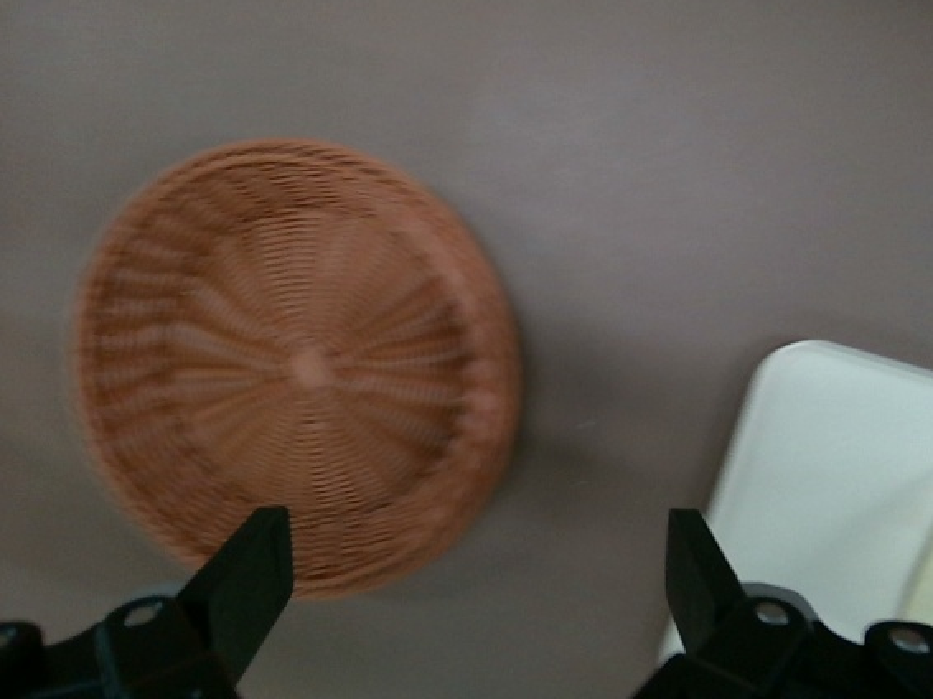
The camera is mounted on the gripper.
Prompt: Looking down the gripper's axis, how far ahead of the tips is the basket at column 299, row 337?
(A) 585 mm (B) 281 mm (C) 2542 mm (D) 1219 mm
Response: (B) 281 mm

Prompt: The gripper must shift which way to line up with the basket, left or right?
(A) right (B) left
Response: (B) left

